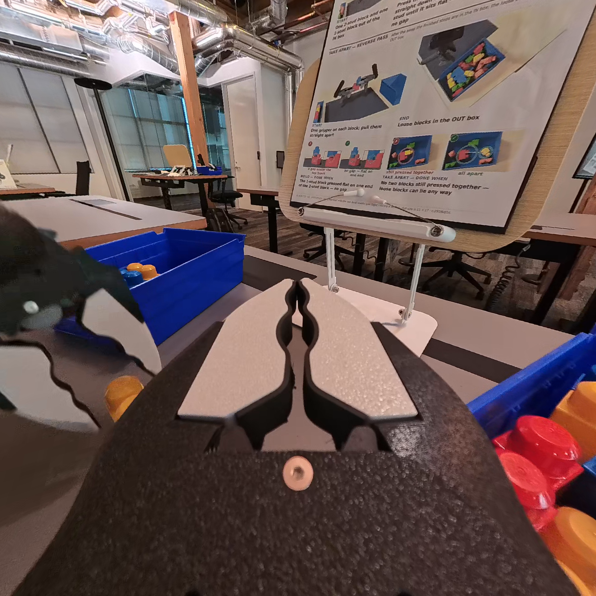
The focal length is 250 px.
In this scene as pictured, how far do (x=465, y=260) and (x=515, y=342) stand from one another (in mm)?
2879

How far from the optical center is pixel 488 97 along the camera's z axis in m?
0.247

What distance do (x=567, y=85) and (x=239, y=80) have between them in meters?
6.277

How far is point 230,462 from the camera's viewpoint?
0.167ft

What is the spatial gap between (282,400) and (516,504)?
5.3cm

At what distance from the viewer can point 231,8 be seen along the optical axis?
12.463ft

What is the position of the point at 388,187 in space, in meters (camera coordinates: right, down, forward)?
(0.112, -0.137, 0.311)

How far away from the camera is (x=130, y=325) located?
202 mm

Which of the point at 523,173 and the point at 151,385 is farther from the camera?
the point at 523,173

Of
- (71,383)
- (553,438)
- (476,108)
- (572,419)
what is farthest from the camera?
(71,383)

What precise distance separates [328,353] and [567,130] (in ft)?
1.006

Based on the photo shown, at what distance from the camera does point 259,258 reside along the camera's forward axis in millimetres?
702

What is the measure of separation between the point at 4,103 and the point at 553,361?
26.550ft

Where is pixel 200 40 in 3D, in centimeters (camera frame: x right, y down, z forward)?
(-139.0, -368.9, 358.3)

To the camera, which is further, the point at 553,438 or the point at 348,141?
the point at 348,141

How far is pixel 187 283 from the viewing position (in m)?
0.383

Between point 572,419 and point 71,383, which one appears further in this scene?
point 71,383

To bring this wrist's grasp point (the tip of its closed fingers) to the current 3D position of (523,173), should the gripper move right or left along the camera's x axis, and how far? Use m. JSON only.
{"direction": "right", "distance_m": 0.209}

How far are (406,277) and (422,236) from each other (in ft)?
7.413

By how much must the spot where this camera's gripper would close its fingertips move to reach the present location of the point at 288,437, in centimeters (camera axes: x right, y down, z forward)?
(-0.9, 14.1, 9.5)

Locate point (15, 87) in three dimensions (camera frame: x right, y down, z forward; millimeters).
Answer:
(-5314, -3959, 4707)

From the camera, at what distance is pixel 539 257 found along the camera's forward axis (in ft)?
3.951

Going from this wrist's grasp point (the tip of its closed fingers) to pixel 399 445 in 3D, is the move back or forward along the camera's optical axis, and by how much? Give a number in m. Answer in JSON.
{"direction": "back", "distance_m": 0.086}

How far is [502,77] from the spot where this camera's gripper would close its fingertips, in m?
0.299

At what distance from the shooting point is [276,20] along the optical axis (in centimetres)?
341.5

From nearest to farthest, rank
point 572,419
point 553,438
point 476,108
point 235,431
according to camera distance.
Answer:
point 235,431 → point 553,438 → point 572,419 → point 476,108

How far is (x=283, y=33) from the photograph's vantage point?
4222mm
